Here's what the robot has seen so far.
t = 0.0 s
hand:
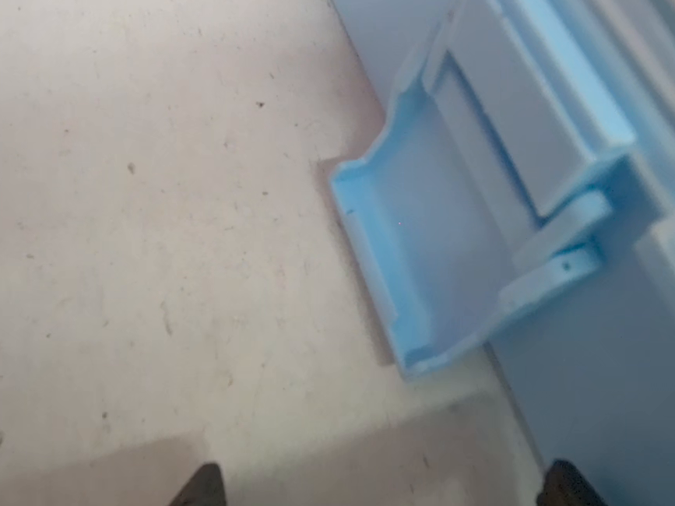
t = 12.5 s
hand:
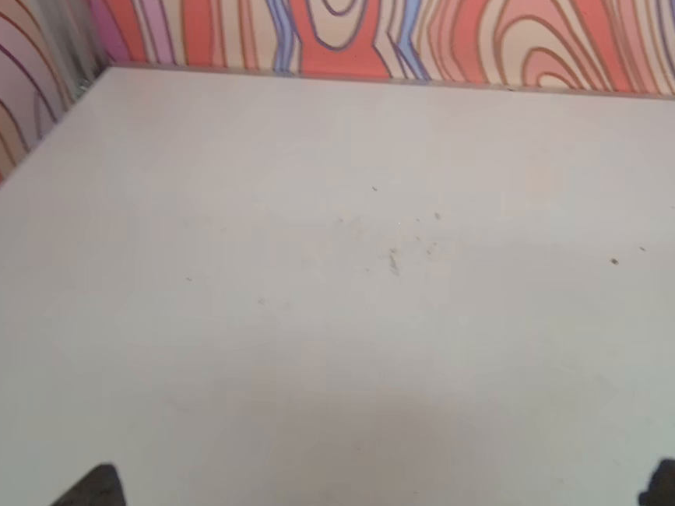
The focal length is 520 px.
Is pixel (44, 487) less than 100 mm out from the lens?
No

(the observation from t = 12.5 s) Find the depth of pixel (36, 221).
399 mm.

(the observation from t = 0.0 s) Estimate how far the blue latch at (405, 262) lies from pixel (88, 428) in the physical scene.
70 mm

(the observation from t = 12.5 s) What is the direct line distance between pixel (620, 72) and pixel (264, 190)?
roughly 356 mm

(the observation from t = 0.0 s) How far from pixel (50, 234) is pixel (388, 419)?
They're about 83 mm apart.

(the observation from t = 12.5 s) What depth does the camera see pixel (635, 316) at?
303 mm from the camera.

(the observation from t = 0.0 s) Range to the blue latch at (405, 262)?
That's 117 mm.

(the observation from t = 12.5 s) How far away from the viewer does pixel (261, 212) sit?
Approximately 385 mm.

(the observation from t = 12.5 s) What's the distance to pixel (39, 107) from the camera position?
534 mm or so.

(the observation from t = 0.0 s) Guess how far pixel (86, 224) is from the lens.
Roughly 122 mm from the viewpoint.

